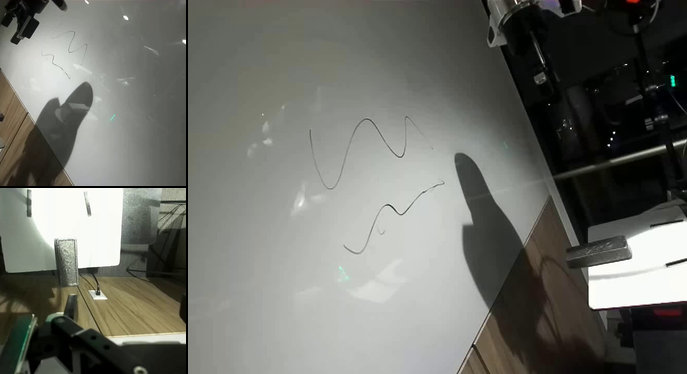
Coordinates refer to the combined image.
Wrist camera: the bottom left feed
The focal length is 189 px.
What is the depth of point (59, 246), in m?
0.45
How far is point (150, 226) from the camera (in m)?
0.59
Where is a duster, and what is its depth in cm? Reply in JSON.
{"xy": [67, 262], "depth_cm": 47.1}
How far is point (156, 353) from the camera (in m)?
0.09
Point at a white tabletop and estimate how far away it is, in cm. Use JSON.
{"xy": [99, 239], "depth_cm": 49.0}
